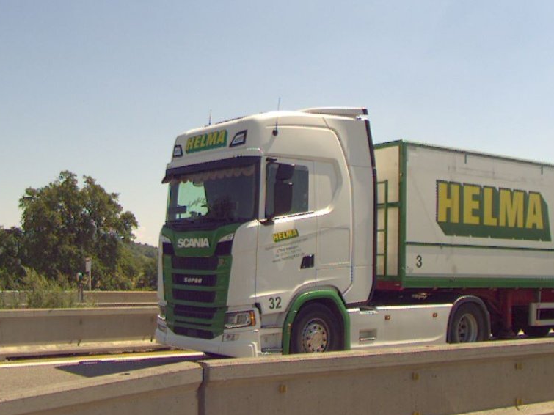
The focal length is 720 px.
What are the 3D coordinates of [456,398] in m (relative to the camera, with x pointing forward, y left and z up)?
(6.81, -1.60, -1.67)

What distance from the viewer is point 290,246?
10.8 m

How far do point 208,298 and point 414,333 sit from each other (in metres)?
3.56

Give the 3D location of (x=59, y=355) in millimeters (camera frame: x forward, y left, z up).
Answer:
(11823, 3697, -2418)

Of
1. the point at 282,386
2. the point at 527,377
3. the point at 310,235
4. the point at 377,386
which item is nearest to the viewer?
the point at 282,386

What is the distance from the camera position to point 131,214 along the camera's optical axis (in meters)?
62.0

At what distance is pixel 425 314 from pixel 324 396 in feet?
23.9

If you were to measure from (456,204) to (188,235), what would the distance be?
478 cm

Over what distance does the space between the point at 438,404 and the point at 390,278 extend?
5426 mm

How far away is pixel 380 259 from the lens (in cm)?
1202

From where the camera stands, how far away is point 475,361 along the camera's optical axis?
278 inches

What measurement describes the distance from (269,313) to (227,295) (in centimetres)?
95

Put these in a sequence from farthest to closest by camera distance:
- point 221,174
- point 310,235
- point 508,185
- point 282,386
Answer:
point 508,185 > point 221,174 > point 310,235 > point 282,386

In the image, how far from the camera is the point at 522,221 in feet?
48.4

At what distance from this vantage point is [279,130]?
35.8 feet

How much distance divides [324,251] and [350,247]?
55 cm

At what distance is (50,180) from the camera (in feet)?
203

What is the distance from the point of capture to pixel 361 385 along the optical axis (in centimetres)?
605

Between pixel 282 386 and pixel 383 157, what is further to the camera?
pixel 383 157

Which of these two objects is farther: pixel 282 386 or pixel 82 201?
pixel 82 201

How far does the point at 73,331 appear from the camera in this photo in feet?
39.4

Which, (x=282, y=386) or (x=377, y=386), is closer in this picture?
(x=282, y=386)

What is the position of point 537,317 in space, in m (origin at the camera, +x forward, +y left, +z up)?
(18.34, -6.10, -2.55)
